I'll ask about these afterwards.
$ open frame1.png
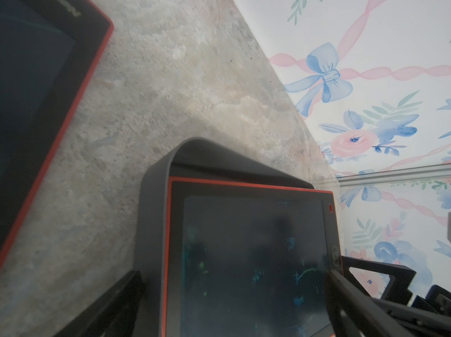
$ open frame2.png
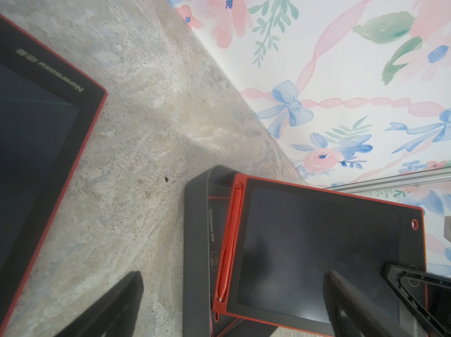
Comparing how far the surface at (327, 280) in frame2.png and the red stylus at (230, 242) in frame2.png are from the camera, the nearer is the surface at (327, 280) in frame2.png.
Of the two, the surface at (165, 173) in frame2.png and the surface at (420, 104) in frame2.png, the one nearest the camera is the surface at (165, 173) in frame2.png.
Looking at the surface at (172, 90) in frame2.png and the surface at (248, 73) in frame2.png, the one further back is the surface at (248, 73) in frame2.png.
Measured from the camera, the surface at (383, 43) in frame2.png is 31.9 cm away.
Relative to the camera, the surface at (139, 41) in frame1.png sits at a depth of 14.2 cm.
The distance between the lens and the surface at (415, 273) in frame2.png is 18.2 cm.
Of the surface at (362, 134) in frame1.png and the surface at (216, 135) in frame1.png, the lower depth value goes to the surface at (216, 135) in frame1.png.
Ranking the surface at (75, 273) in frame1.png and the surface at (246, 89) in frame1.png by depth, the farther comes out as the surface at (246, 89) in frame1.png.
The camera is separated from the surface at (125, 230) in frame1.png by 11.6 cm.
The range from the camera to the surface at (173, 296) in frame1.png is 12.1 cm.
